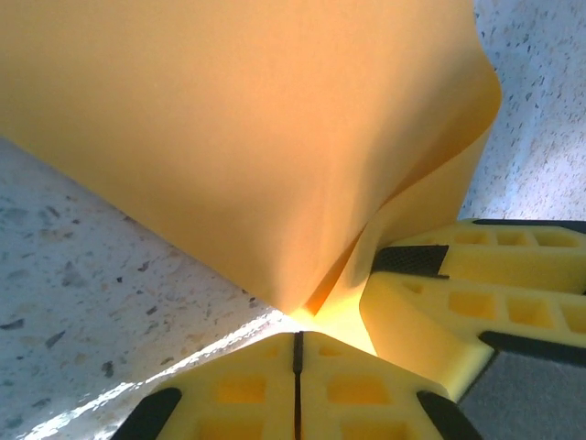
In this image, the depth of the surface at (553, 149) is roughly 18.1 cm.
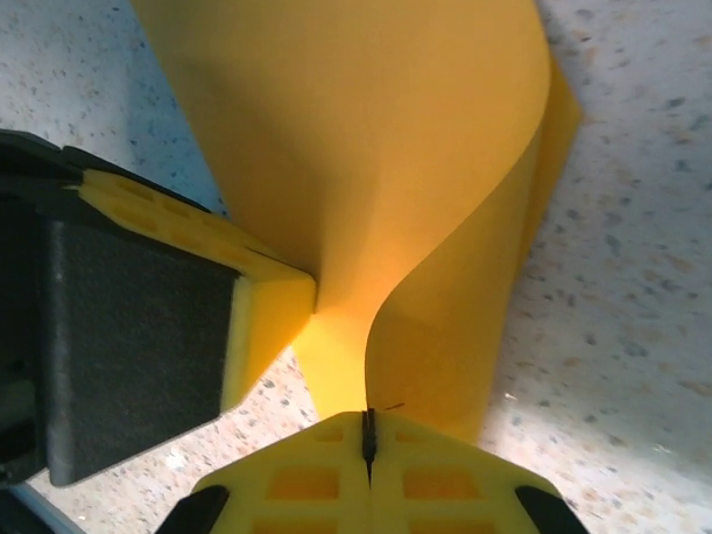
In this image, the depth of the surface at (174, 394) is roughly 9.7 cm.
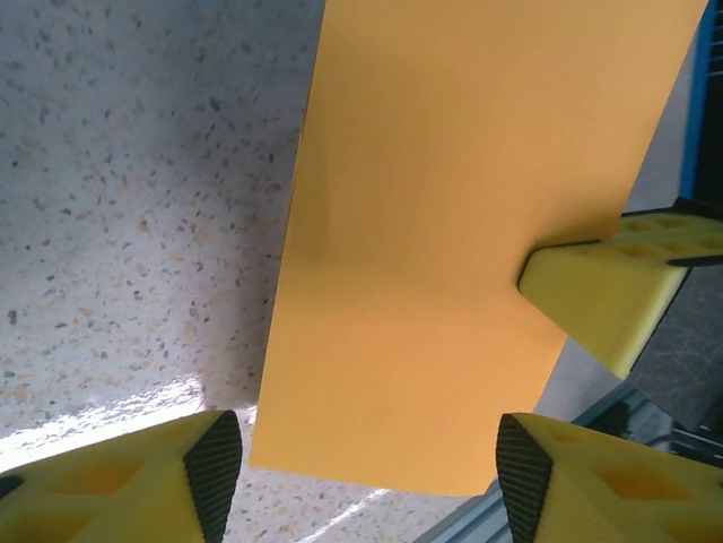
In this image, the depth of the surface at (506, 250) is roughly 13.3 cm.
